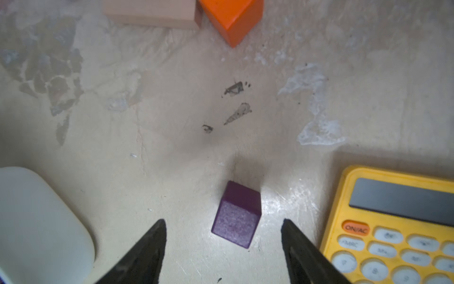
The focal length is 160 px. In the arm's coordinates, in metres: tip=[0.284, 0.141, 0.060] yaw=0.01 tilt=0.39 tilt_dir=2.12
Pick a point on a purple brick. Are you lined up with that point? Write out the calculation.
Purple brick: at (237, 215)
Spot straight below the gripper: (230, 214)
Error right in the picture: about 0.005 m
Error up in the picture: about -0.001 m
Picture right, in the arm's axes = (cos(yaw), sin(yaw)) = (cos(0.01), sin(0.01)) = (1.000, 0.010)
Picture up, in the arm's axes = (-sin(yaw), cos(yaw)) = (-0.010, 1.000)
Move = error right * picture right + error up * picture up = 0.005 * (1.000, 0.010) + (-0.001) * (-0.010, 1.000) = (0.005, -0.001) m
Goal = tip + move = (0.284, 0.141) + (0.005, -0.001) = (0.289, 0.140) m
Length of the move = sqrt(0.005^2 + (-0.001)^2) = 0.005 m
Lined up (within 0.02 m)? 0.005 < 0.02, so yes
